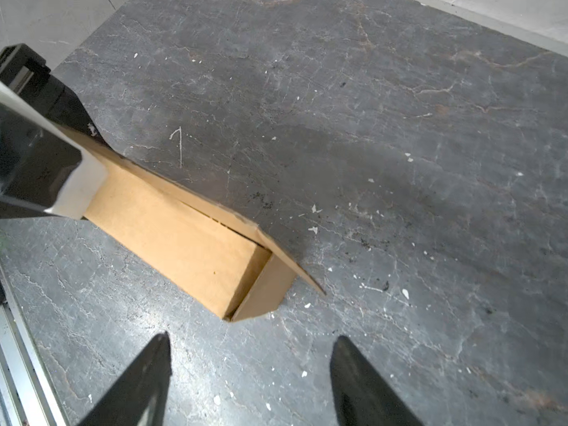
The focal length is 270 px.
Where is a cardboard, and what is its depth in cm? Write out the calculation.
Position in the image: (204, 245)
Edges: (152, 266), (204, 197)
Size in the image = √((204 - 152)² + (266 - 197)²) = 86 px
Physical size ≈ 5.4 cm
Distance = focal length × physical size / size in the image = 270 × 5.4 / 86 = 17.0 cm
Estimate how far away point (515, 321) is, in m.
0.253
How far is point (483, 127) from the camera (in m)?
0.320
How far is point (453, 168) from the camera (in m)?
0.312
